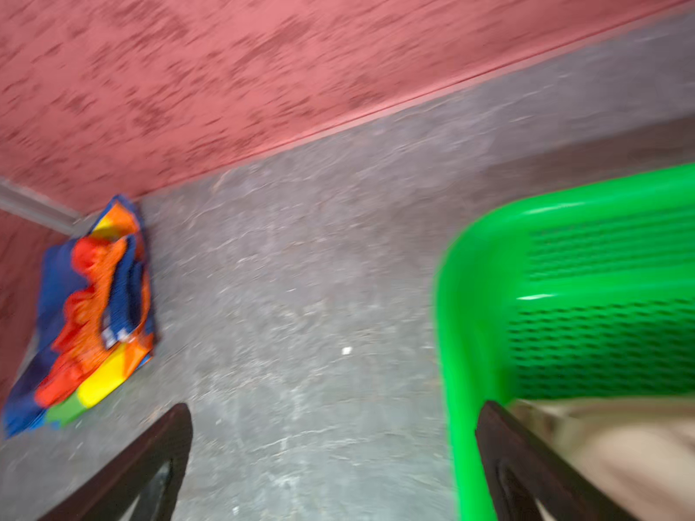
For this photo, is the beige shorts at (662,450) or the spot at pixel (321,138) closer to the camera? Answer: the beige shorts at (662,450)
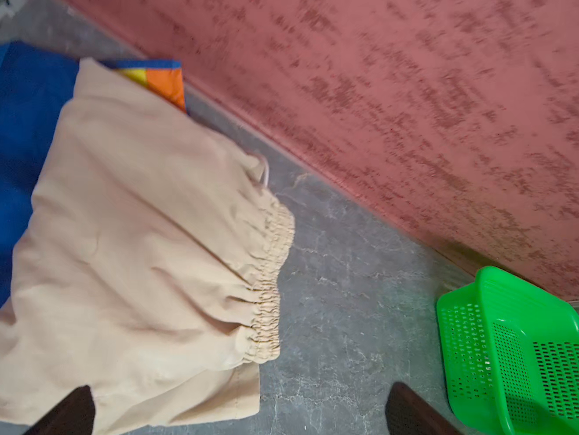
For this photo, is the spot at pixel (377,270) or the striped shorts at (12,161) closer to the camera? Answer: the striped shorts at (12,161)
